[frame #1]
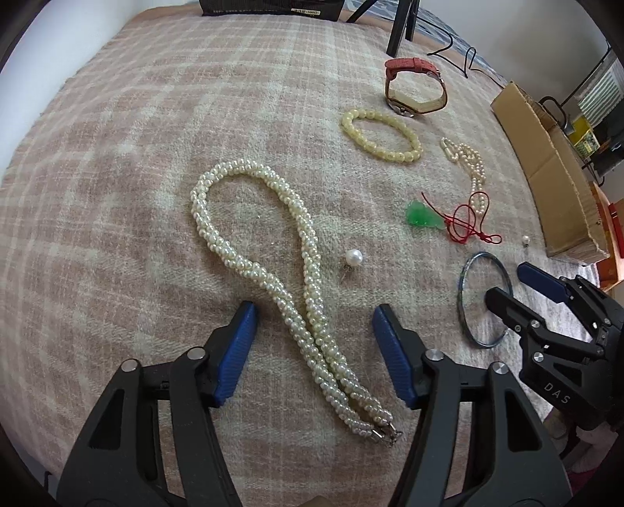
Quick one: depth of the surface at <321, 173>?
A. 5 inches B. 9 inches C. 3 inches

A.

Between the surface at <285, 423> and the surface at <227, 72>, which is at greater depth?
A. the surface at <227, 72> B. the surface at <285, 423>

A.

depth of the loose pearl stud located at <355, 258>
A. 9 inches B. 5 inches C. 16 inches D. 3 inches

B.

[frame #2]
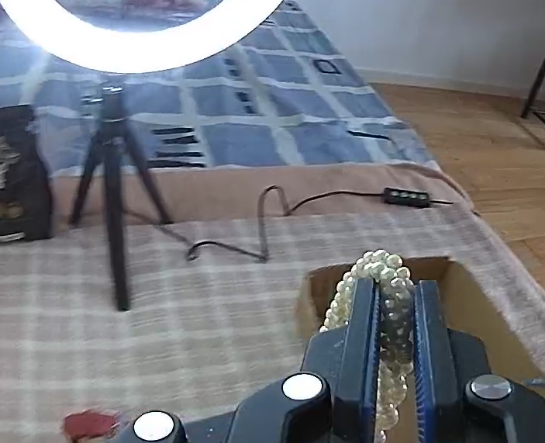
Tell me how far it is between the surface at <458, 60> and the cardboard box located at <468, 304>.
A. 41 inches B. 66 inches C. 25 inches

B.

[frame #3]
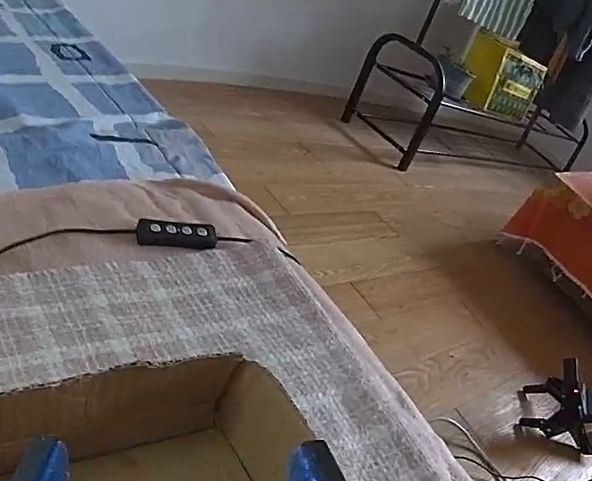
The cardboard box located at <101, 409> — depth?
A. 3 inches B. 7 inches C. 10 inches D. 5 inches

C.

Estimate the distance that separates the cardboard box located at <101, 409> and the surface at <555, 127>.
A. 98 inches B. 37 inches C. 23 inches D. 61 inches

A.

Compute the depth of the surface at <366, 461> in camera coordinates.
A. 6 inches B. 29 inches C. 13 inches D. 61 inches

C.

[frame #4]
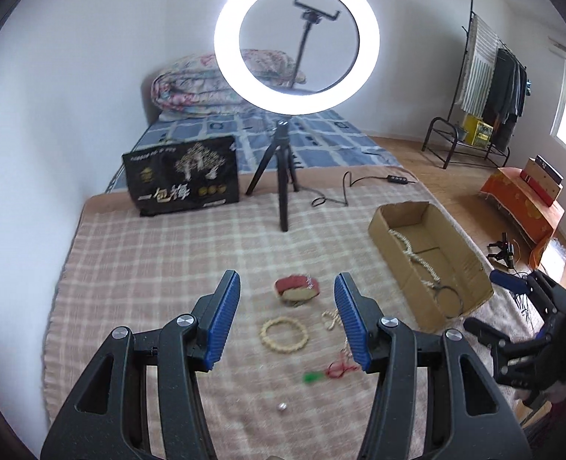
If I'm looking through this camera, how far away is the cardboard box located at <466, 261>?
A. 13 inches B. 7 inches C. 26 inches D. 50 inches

A.

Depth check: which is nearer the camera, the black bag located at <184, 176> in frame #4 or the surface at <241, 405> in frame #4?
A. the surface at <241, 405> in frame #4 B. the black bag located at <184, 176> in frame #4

A.

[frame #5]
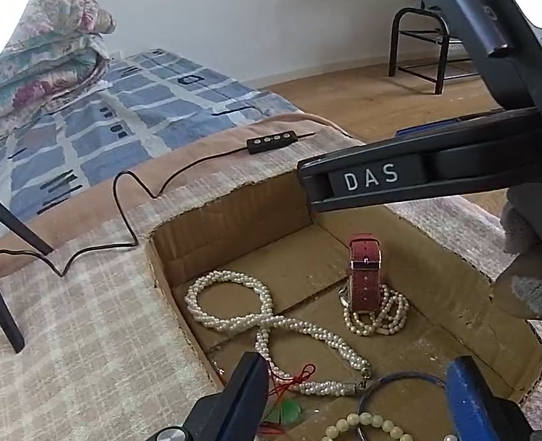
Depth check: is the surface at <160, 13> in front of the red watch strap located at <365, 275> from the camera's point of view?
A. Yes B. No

B.

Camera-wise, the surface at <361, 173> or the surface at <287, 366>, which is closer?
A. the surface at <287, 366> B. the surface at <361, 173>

B.

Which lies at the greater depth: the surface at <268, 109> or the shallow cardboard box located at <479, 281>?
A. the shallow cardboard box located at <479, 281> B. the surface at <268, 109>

B.

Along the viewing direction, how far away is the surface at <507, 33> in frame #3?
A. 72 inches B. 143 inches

A.

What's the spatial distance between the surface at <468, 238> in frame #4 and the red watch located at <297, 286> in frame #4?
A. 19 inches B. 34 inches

A.

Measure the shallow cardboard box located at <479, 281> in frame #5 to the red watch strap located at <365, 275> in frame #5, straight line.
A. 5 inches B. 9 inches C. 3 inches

C.

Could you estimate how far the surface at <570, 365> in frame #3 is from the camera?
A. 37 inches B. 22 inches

A.

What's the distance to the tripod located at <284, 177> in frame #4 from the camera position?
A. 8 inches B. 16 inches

B.

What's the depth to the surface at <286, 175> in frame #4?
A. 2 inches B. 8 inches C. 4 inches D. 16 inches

D.

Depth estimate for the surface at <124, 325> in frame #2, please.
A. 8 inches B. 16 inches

B.

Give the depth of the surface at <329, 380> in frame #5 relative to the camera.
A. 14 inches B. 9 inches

B.

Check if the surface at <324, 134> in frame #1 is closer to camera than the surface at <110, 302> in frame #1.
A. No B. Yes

A.

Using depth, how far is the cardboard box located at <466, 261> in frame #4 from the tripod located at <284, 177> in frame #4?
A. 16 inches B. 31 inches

A.

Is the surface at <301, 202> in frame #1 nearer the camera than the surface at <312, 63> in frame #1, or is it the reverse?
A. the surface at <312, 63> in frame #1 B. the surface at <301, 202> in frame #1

B.

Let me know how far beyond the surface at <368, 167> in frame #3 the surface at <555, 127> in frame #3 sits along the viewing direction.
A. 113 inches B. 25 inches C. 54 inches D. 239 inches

B.

